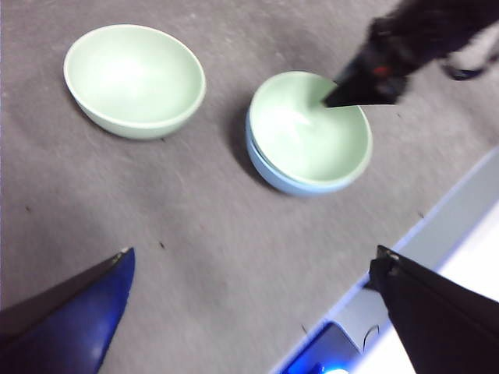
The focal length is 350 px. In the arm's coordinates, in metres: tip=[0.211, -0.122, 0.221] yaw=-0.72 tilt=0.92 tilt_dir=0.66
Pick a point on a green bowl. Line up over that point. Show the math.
Green bowl: at (317, 144)
Spot straight below the gripper: (197, 340)
Error right in the picture ≈ 0.129 m
Error up in the picture ≈ 0.223 m
Picture right, in the arm's axes = (cos(yaw), sin(yaw)) = (cos(-0.72), sin(-0.72)) = (0.752, -0.659)
Picture up, in the arm's axes = (-sin(yaw), cos(yaw)) = (0.659, 0.752)
Move = error right · picture right + error up · picture up = 0.129 · (0.752, -0.659) + 0.223 · (0.659, 0.752) = (0.244, 0.083) m
Target = tip + move = (0.211, -0.122) + (0.244, 0.083) = (0.455, -0.039) m
Distance to move = √(0.244² + 0.083²) = 0.258 m
Lined up already (within 0.02 m)? 0.258 ≥ 0.02, so no
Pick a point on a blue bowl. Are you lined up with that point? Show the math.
Blue bowl: at (281, 182)
Spot straight below the gripper: (197, 340)
Error right in the picture ≈ 0.072 m
Error up in the picture ≈ 0.147 m
Picture right, in the arm's axes = (cos(yaw), sin(yaw)) = (cos(-0.72), sin(-0.72)) = (0.752, -0.659)
Picture up, in the arm's axes = (-sin(yaw), cos(yaw)) = (0.659, 0.752)
Move = error right · picture right + error up · picture up = 0.072 · (0.752, -0.659) + 0.147 · (0.659, 0.752) = (0.151, 0.063) m
Target = tip + move = (0.211, -0.122) + (0.151, 0.063) = (0.362, -0.059) m
Distance to move = √(0.151² + 0.063²) = 0.164 m
Lined up (within 0.02 m)? 0.164 ≥ 0.02, so no
